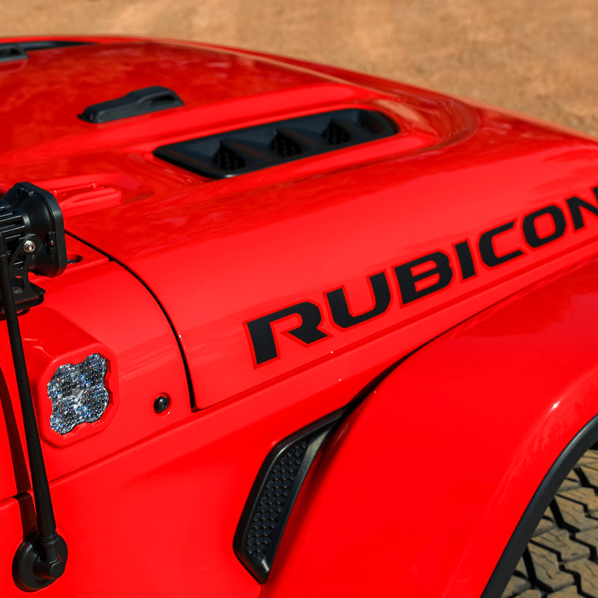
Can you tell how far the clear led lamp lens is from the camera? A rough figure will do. 1.0 m
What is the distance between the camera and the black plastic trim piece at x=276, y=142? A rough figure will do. 1.4 m
